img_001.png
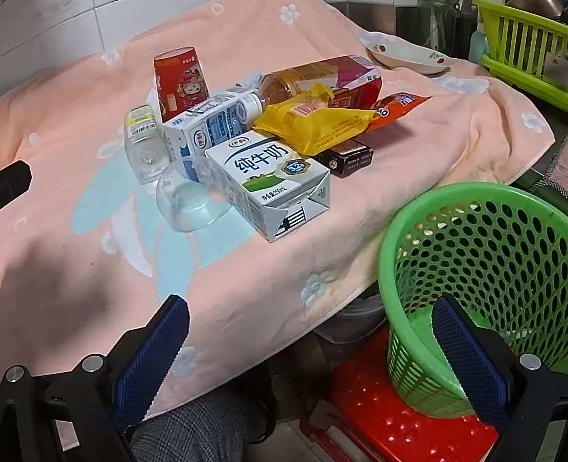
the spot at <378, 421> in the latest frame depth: 37.5 cm
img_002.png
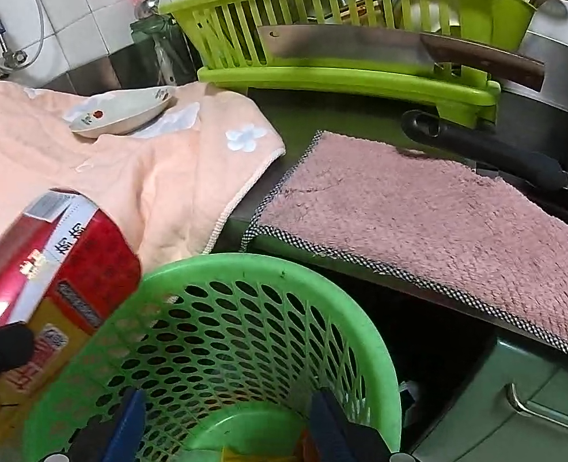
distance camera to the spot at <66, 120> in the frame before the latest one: 46.7 cm
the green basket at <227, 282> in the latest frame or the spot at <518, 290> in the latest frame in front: The spot at <518, 290> in the latest frame
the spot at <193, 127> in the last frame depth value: 41.7 cm
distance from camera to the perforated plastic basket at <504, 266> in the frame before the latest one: 36.2 cm
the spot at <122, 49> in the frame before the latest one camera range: 47.1 cm
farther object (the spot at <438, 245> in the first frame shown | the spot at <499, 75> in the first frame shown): The spot at <499, 75> in the first frame shown
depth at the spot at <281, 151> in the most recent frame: 31.9 cm
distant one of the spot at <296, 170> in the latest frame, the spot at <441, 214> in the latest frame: The spot at <296, 170> in the latest frame
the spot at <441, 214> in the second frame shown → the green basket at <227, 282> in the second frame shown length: 18.4 cm
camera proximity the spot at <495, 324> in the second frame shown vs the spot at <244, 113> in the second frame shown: The spot at <495, 324> in the second frame shown
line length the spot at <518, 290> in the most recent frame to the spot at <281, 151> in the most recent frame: 22.4 cm
